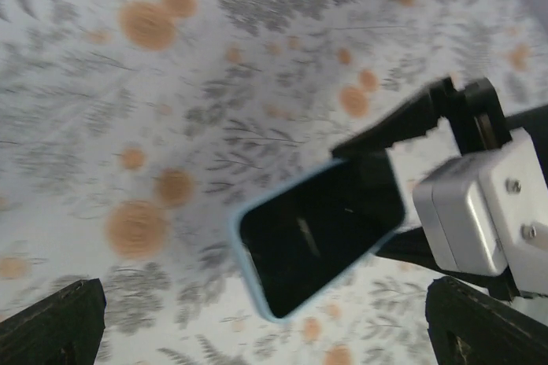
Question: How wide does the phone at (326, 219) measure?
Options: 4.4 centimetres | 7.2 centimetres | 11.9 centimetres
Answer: 7.2 centimetres

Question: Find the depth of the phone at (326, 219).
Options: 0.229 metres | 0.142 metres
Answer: 0.229 metres

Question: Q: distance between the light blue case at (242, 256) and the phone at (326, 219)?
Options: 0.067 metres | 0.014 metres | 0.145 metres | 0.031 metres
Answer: 0.067 metres

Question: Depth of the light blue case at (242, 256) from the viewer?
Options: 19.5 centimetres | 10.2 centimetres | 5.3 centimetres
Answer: 19.5 centimetres

